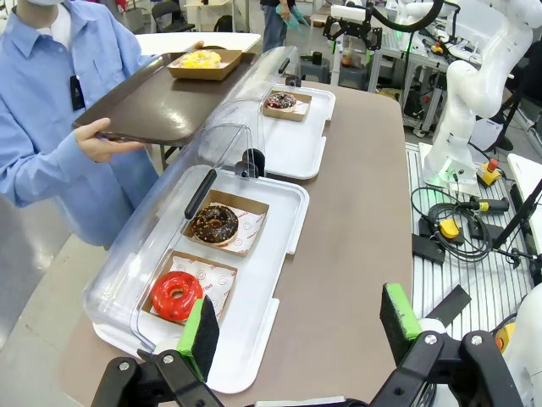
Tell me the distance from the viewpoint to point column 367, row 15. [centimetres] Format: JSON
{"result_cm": 54.0}
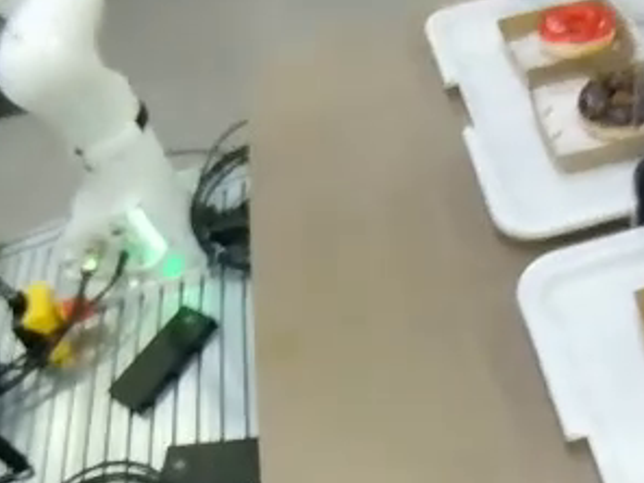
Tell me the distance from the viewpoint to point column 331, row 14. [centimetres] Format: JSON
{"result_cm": 300.3}
